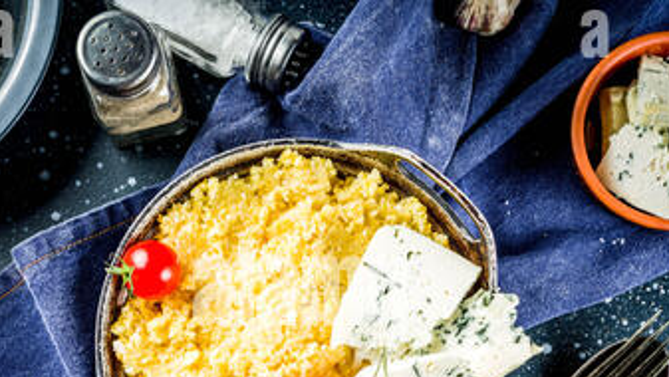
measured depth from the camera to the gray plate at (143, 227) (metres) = 0.516
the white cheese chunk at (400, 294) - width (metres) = 0.049
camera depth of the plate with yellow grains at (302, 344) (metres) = 0.505
